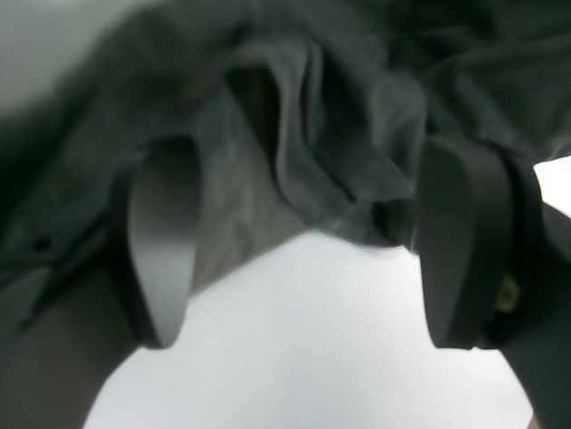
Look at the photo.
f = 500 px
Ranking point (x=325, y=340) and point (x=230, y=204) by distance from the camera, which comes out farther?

point (x=325, y=340)

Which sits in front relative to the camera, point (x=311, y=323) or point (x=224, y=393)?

point (x=224, y=393)

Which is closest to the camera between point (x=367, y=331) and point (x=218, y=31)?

point (x=218, y=31)

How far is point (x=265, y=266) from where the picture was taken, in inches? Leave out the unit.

7.3

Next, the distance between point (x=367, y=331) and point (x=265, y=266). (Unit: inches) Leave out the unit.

2.7

